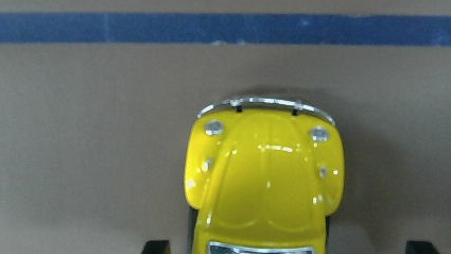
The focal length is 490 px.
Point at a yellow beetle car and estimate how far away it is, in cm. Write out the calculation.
Position in the image: (264, 156)
Edge pixels: (196, 216), (326, 218)
Size in pixels = √((326 - 196)² + (218 - 216)²) = 130 px
True size ≈ 3.6 cm
Distance = focal length · true size / size in pixels = 490 · 3.6 / 130 = 13.6 cm
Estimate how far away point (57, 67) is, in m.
0.164
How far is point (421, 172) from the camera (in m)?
0.170
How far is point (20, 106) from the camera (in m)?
0.165
